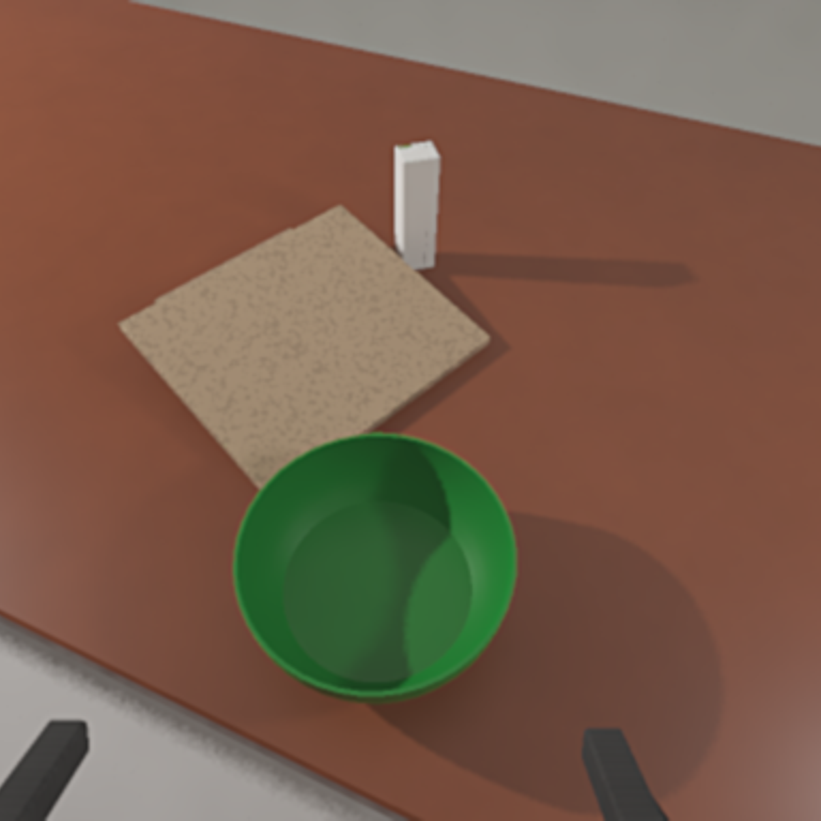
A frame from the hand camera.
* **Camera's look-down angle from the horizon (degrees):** 52
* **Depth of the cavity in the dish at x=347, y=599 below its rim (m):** 0.04
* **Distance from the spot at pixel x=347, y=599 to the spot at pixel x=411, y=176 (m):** 0.24
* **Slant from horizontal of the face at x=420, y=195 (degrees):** 90
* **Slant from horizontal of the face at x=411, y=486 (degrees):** 57
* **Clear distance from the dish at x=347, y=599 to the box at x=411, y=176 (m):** 0.17
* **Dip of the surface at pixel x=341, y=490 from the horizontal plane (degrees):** 55
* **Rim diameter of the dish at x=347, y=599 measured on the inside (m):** 0.11
